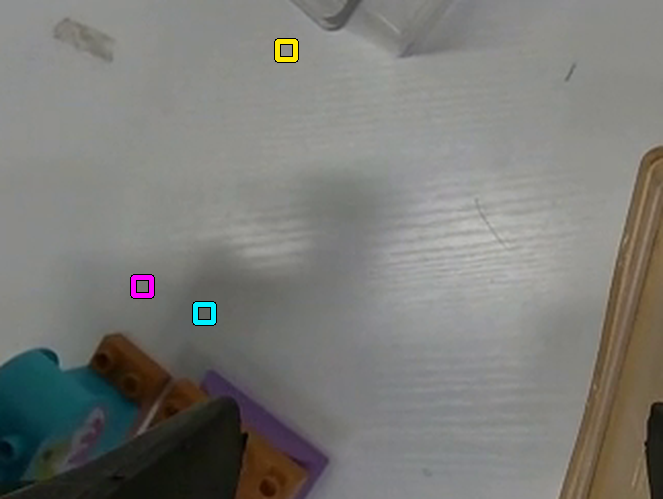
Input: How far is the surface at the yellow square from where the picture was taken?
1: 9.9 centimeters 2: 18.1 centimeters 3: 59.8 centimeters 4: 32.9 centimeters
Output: 4
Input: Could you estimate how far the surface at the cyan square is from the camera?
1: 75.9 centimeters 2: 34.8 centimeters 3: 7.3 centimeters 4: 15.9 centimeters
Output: 2
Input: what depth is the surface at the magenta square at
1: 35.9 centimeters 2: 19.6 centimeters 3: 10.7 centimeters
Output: 1
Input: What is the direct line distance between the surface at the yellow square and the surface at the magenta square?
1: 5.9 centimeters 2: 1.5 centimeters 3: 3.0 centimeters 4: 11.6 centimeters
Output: 4
